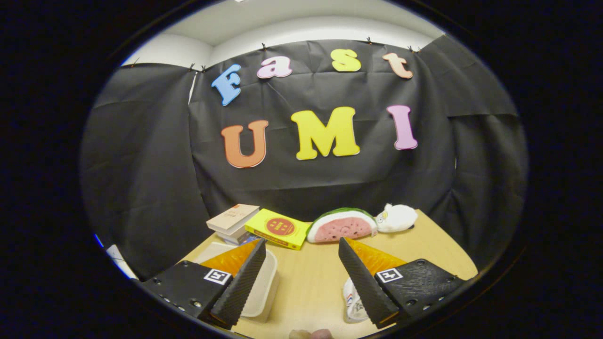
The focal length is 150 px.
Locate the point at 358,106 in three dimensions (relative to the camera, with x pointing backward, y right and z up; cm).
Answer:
(-74.2, 29.7, 42.4)

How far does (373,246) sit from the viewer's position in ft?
1.608

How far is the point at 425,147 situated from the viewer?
72.0 centimetres

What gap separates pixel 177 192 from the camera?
28.32 inches

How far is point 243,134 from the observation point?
2.775 ft

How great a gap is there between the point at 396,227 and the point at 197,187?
1226mm

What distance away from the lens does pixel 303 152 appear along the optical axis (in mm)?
827

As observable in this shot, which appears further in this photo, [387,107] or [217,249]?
[387,107]

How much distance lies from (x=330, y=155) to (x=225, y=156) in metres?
0.654

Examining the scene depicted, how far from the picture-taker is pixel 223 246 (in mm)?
359

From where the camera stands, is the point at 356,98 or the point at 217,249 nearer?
the point at 217,249

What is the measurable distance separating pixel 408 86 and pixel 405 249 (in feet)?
3.448

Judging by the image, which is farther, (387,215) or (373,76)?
(373,76)

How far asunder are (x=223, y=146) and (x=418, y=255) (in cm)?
121.4

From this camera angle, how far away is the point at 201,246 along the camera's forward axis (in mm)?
537

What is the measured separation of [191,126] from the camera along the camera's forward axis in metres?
0.820

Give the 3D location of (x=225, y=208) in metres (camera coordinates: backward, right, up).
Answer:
(-0.948, -0.575, -0.299)

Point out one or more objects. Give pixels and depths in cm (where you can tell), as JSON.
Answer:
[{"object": "white plush toy", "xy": [397, 217], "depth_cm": 51.7}, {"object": "light wooden table", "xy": [311, 278], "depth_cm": 37.2}, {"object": "white shoe", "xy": [352, 301]}, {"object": "white plastic storage box", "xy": [264, 282]}, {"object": "watermelon-slice plush", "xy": [341, 226], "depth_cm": 55.2}, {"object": "yellow box", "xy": [278, 228], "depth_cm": 60.4}]
